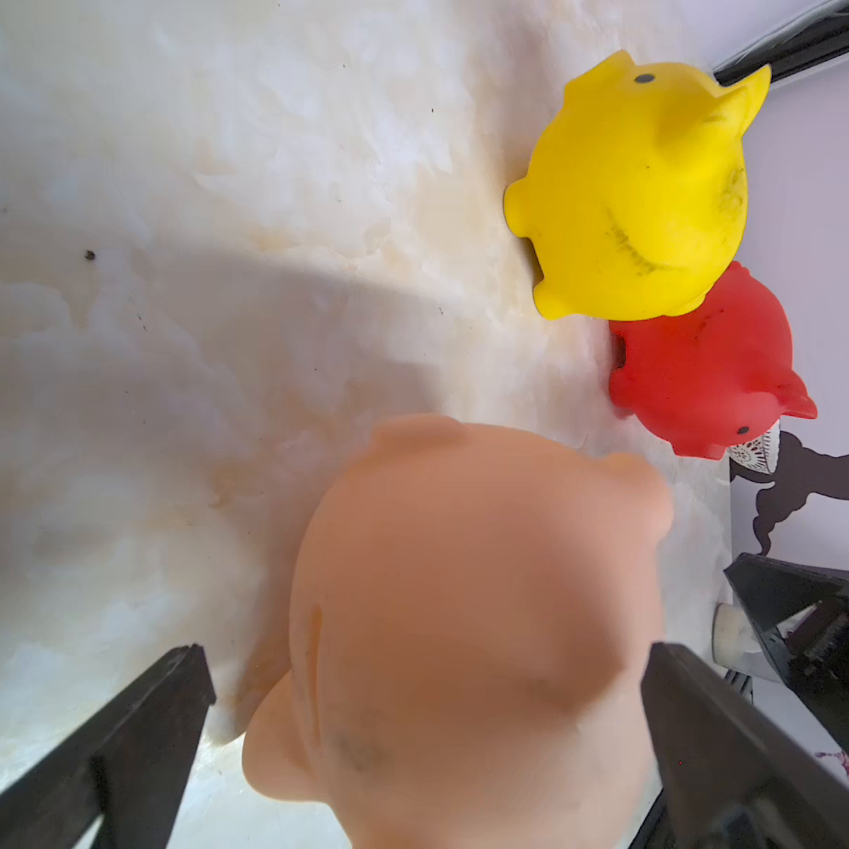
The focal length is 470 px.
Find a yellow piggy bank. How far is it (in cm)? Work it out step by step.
Location: (627, 204)
Edges: (524, 178), (746, 202)
Span in pixels = sqrt((746 - 524)**2 + (202 - 178)**2) = 223 px
Actual span ~ 9.9 cm
Depth = focal length * actual span / span in pixels = 470 * 9.9 / 223 = 20.9 cm
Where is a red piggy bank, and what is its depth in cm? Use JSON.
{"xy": [707, 381], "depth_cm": 30.1}
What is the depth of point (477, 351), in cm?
23.5
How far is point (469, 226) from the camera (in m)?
0.23
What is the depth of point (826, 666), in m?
0.24
